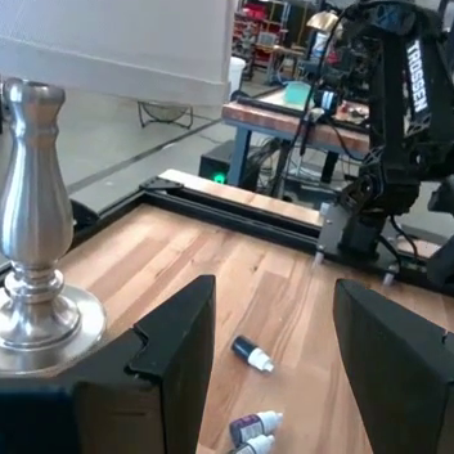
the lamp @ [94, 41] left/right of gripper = Left.
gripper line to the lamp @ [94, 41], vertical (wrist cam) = Up by 7.0 cm.
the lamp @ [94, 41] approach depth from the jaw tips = 10.9 cm.
